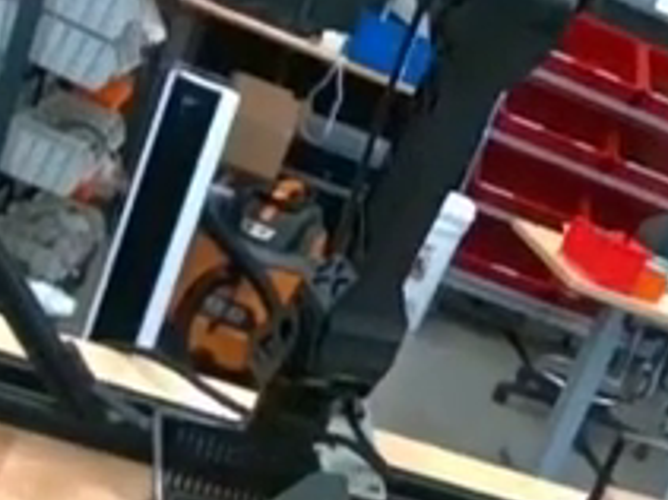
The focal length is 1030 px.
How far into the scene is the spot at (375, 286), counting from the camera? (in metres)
0.678 metres

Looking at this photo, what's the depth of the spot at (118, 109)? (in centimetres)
307.0 centimetres

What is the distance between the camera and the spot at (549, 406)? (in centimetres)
374.8 centimetres

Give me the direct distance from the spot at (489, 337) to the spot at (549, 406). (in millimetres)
620 millimetres

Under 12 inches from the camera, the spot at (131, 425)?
no

